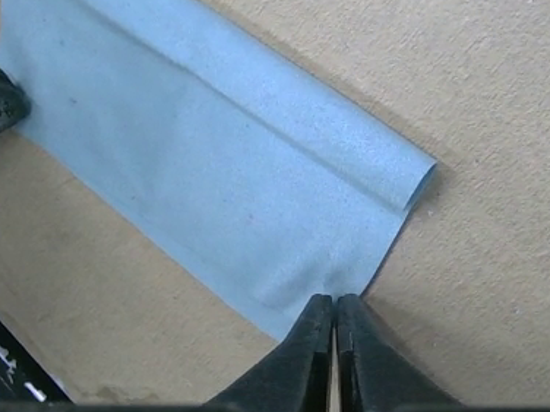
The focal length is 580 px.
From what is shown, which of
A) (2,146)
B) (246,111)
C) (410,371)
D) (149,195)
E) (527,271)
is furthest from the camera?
(2,146)

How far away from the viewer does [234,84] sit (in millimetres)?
150

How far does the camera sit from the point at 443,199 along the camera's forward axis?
135mm

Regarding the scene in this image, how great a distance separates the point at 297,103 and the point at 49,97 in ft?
0.282

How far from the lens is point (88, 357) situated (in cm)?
19.7

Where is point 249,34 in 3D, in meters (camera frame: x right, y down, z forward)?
(-0.006, -0.043, 0.150)

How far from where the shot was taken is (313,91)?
0.140 meters

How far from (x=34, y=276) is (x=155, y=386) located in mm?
57

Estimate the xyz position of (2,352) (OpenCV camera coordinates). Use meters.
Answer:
(-0.097, 0.053, 0.212)

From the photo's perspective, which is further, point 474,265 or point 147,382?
point 147,382

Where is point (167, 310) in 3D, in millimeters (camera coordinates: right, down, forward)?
(-33, 32, 178)

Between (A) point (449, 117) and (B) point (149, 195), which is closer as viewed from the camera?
(A) point (449, 117)

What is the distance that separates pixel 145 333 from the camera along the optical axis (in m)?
0.184

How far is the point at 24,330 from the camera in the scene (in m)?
0.209

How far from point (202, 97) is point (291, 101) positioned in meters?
0.029

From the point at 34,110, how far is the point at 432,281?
13.2 cm

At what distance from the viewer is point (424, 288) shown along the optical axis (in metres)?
0.140

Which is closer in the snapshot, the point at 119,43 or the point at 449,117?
the point at 449,117

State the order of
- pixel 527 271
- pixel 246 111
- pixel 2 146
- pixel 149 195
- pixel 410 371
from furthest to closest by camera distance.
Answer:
pixel 2 146 > pixel 149 195 > pixel 246 111 > pixel 527 271 > pixel 410 371

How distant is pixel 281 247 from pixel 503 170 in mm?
61

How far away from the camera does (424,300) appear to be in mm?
140

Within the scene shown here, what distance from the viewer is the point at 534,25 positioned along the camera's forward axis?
12.0 centimetres

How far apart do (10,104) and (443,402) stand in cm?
15.6
